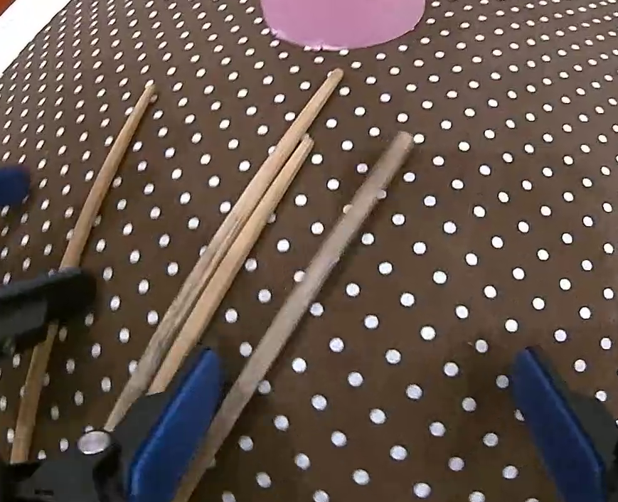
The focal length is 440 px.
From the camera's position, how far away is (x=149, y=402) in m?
0.093

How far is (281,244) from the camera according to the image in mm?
155

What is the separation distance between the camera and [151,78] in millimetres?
198

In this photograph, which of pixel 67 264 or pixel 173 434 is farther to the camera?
pixel 67 264

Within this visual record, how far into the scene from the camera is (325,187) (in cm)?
16.1

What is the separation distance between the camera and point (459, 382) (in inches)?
5.02

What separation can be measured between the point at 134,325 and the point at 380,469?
0.095 metres

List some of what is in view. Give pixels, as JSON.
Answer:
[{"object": "darker chopstick", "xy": [315, 269]}]

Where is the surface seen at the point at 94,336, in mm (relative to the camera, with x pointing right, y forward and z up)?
(-80, 148, -31)

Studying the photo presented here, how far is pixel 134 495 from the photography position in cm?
6.6

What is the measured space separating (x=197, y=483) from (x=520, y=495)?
0.328 ft

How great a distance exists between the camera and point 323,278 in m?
0.143

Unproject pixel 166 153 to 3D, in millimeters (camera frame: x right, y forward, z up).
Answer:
(-61, 177, 40)

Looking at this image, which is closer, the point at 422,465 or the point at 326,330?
the point at 422,465

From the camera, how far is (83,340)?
5.82 inches

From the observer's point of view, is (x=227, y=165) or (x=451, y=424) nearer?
(x=451, y=424)

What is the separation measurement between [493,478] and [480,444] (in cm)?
1.2

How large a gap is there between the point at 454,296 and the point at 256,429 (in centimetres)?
7.7
